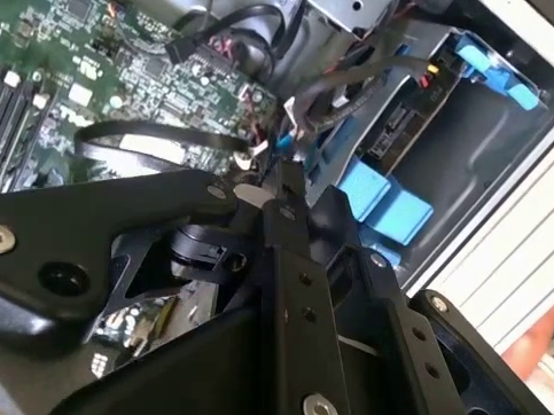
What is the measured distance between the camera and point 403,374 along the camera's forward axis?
7.9 centimetres

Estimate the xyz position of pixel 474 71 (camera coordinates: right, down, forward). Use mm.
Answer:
(104, -71, 236)

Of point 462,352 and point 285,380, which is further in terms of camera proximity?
point 462,352

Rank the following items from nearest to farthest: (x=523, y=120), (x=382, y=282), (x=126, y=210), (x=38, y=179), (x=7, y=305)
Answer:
(x=7, y=305) → (x=126, y=210) → (x=382, y=282) → (x=523, y=120) → (x=38, y=179)

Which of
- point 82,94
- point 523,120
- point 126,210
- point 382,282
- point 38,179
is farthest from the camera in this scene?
point 38,179

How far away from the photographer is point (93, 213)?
0.083 meters

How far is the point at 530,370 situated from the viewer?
1.943ft

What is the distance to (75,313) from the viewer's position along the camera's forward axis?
6.5 cm

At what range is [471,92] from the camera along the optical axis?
0.286 meters

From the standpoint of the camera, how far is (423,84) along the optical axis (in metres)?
0.206

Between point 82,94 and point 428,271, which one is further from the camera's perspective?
point 82,94

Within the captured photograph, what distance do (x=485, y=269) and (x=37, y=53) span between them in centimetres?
43.2

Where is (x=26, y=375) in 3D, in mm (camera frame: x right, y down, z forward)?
(-35, 23, 63)

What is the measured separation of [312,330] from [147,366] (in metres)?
0.028

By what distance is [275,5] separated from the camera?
316 mm

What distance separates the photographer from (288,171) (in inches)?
5.71

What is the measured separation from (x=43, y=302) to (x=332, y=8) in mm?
225

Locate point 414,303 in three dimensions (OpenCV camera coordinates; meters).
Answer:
(0.035, 0.024, 0.113)

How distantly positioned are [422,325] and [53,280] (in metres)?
0.071

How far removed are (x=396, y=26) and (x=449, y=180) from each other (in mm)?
92

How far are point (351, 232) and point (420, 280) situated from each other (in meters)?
0.129

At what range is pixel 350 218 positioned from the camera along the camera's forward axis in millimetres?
138

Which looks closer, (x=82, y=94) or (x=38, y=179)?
(x=82, y=94)
